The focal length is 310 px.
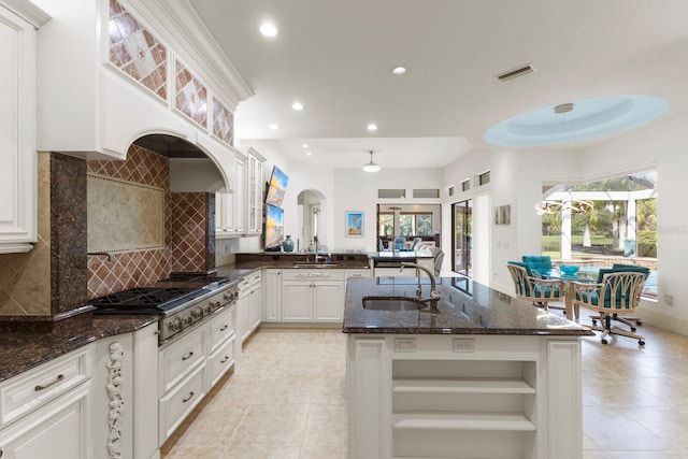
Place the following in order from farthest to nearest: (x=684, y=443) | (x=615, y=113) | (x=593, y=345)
(x=615, y=113)
(x=593, y=345)
(x=684, y=443)

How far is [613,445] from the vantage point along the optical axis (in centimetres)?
200

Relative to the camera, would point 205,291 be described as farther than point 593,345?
No

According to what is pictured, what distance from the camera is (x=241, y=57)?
2.57 metres

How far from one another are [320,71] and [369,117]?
1.26 metres

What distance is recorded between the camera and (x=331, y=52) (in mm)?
2488

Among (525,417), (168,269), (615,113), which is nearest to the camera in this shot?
(525,417)

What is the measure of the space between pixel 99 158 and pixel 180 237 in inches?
57.6

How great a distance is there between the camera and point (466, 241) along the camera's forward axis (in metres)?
8.91

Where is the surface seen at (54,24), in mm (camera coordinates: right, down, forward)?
(-1317, -933, 1429)

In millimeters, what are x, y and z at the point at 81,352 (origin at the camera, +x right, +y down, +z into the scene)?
(-1139, 531, 1361)

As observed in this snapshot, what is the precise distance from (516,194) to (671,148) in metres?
2.11

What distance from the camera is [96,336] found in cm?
142

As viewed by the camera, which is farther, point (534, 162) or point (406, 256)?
point (534, 162)

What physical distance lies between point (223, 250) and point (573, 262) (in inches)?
266

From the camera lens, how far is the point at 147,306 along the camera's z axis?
1.79 metres

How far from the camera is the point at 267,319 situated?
4344 mm

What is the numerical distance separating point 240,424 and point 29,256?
166 centimetres

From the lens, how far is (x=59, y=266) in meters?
1.45

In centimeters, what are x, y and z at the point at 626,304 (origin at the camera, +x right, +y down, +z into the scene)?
(346, 92, 385)

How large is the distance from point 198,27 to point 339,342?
11.2 feet

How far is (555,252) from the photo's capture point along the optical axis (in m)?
6.49
